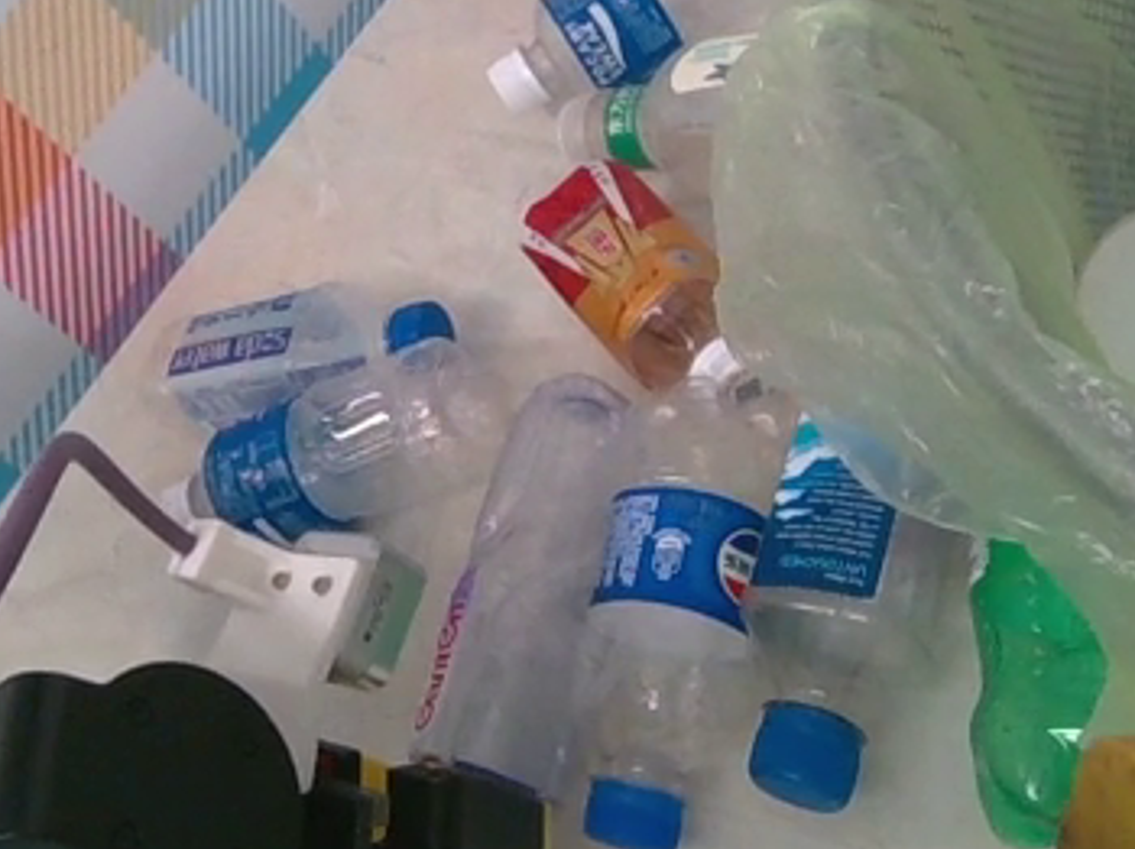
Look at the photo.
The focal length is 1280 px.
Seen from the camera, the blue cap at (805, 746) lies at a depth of fifteen inches.
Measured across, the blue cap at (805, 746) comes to one inch.
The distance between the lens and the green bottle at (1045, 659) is thirteen inches.
